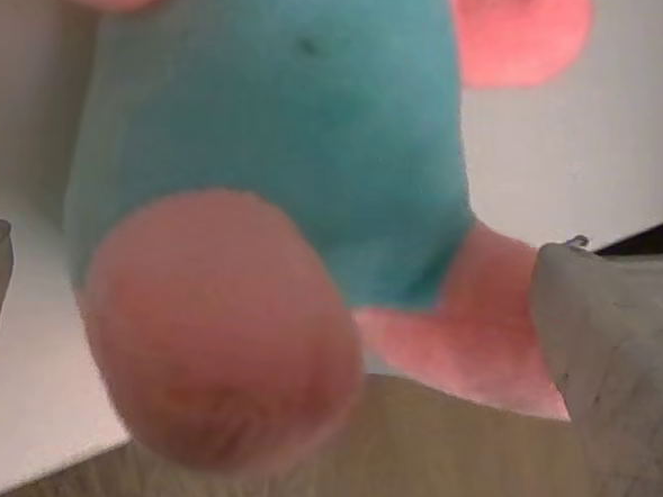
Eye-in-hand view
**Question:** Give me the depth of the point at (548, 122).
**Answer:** 35.9 cm.

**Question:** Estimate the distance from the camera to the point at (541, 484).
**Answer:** 137.1 cm.

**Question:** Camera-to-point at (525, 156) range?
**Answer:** 34.3 cm.

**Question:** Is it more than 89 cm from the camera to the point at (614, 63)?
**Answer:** No.

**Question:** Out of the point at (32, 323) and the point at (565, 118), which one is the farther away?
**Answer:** The point at (565, 118).

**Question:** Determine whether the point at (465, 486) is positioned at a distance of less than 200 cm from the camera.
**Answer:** Yes.

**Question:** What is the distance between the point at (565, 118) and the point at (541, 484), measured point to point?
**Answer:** 114.4 cm.

